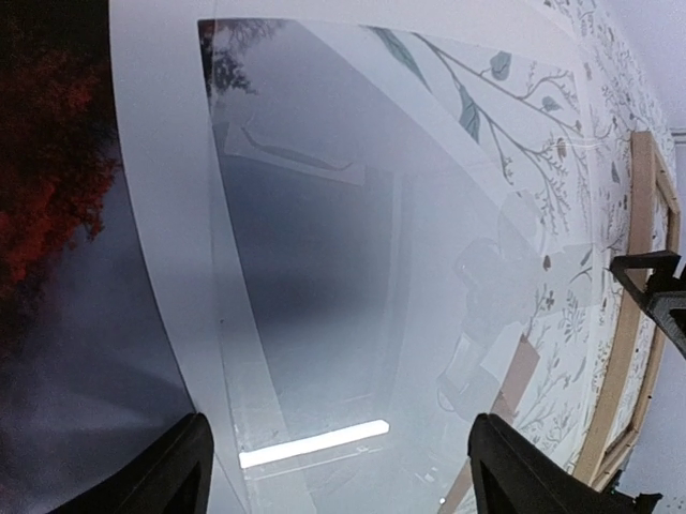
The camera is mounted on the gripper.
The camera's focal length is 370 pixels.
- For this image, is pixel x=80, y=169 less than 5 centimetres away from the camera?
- no
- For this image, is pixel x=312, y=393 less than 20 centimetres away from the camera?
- yes
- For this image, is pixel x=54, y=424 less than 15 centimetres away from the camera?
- yes
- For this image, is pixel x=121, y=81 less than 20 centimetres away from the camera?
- yes
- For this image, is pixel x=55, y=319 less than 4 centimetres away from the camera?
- no
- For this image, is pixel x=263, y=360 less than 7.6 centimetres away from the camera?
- no
